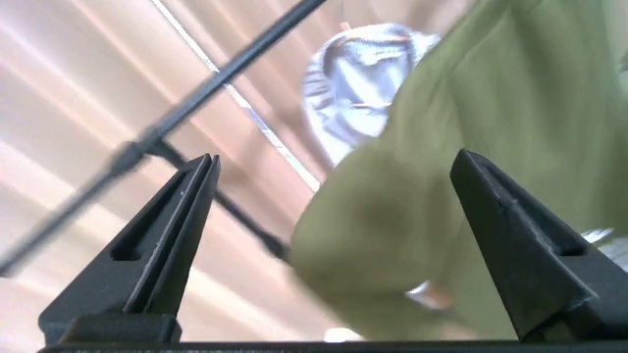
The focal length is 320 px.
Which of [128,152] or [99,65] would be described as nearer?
[128,152]

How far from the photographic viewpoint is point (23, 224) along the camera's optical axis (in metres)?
0.613

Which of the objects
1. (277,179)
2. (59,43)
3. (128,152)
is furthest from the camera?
(277,179)

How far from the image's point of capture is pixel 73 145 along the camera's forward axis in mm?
582

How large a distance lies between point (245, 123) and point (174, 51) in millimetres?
186

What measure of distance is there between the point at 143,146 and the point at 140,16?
0.967 feet

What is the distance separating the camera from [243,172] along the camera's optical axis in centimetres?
73.7

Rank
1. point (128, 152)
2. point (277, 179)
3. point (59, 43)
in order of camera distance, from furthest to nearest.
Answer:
point (277, 179) → point (59, 43) → point (128, 152)

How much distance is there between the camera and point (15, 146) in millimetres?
551

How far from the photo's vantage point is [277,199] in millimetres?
807

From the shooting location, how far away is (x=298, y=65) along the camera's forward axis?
67.1 centimetres

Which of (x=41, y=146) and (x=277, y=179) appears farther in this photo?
(x=277, y=179)

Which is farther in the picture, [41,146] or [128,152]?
[41,146]

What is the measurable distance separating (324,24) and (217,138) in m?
0.327

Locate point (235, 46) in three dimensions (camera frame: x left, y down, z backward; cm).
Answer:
(14.7, -25.2, -62.5)

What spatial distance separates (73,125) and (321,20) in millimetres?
510

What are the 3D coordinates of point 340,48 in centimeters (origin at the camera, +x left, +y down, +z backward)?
(-4.0, -17.1, -43.0)

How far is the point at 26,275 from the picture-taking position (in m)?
0.660

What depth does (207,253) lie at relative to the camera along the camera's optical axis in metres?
0.807

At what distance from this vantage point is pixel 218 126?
2.177 ft

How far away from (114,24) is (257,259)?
62.0 centimetres

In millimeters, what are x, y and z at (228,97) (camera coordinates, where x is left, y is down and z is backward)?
(166, -156, -639)

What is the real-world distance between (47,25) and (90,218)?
14.25 inches
